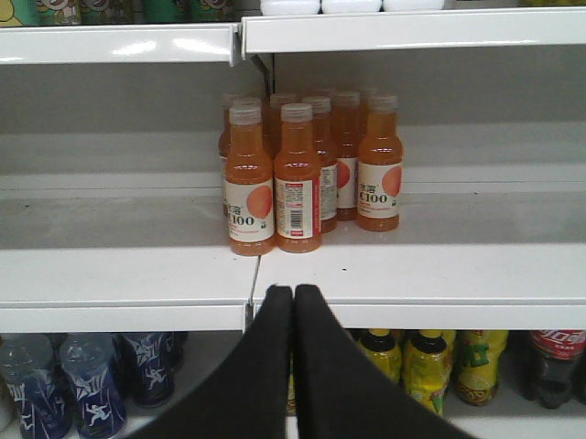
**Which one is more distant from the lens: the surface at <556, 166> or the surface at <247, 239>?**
The surface at <556, 166>.

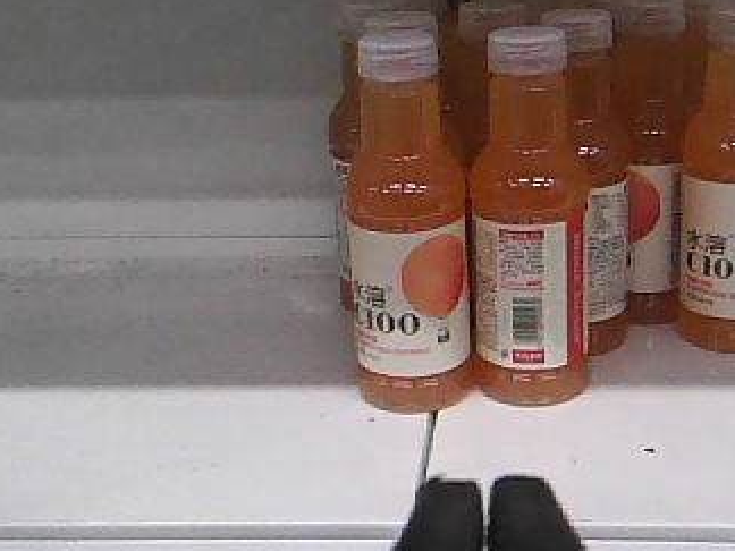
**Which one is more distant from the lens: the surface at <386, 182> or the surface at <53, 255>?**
The surface at <53, 255>.

